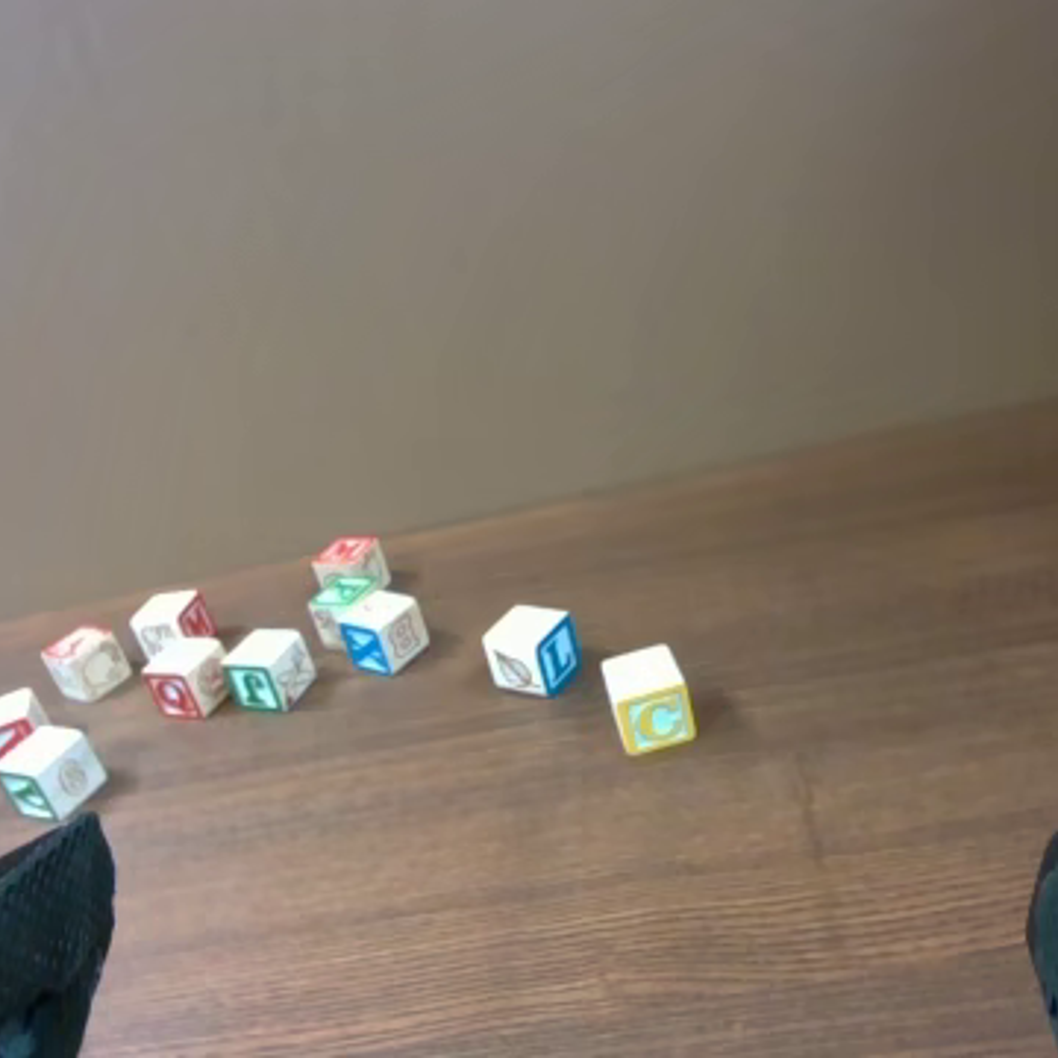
To crop away whatever lies beyond the numbered cube located at 533,650, on the side opposite the green-faced cube located at 271,662, which edge of the image would you trim, right or left?
Answer:
right
Reading across the image the way English is read, which one comes earlier, the green-faced cube located at 271,662 or the numbered cube located at 533,650?
Answer:
the green-faced cube
